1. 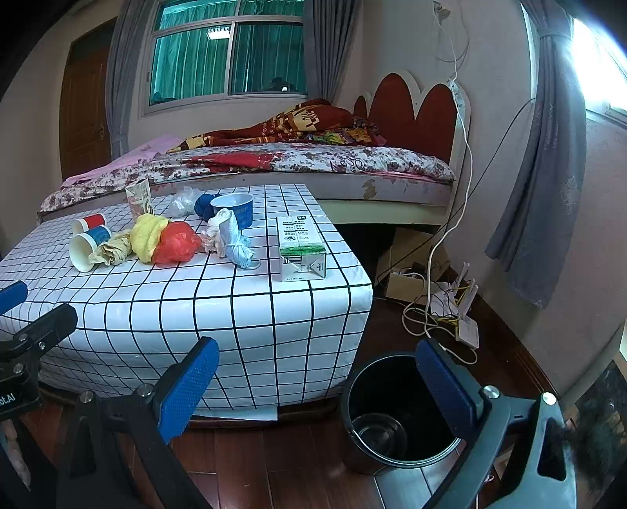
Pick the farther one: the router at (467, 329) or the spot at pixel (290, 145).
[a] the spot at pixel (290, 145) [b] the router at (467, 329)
a
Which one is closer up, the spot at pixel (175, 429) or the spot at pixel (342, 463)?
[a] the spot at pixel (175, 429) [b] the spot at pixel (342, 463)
a
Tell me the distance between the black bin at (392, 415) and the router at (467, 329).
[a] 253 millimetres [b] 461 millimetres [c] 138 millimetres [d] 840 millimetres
b
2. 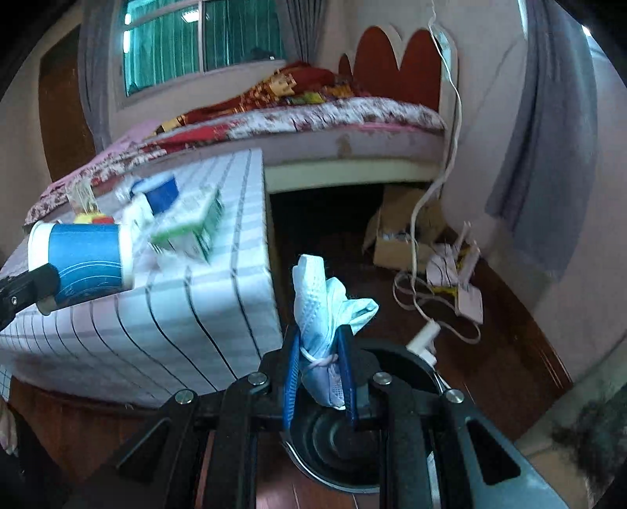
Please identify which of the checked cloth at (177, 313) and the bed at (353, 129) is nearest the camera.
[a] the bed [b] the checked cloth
b
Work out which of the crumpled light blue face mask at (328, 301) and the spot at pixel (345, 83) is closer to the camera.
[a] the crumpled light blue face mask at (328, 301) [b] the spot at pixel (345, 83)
a
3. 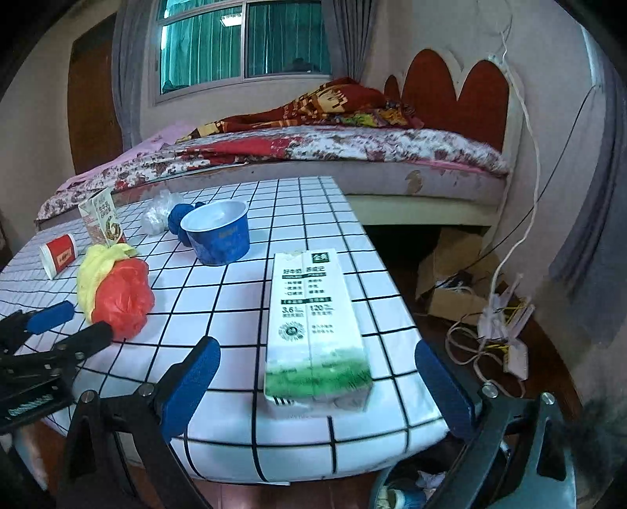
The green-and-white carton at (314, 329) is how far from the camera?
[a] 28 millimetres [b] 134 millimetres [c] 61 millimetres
b
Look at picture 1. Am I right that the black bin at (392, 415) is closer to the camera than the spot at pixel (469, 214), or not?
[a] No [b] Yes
b
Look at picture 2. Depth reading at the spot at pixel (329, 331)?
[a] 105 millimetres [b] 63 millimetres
a
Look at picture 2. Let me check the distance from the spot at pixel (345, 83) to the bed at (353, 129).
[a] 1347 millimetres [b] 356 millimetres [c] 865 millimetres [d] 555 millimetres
c
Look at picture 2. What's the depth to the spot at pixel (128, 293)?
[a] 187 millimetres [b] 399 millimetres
a
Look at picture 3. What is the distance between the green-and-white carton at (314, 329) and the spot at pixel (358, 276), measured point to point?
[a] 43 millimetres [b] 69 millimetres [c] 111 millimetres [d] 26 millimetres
c
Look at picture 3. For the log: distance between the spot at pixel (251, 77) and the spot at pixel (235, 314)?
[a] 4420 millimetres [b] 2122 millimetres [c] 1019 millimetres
b
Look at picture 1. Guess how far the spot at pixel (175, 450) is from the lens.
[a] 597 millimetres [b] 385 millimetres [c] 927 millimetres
b
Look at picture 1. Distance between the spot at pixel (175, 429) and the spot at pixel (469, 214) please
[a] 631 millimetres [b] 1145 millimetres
b
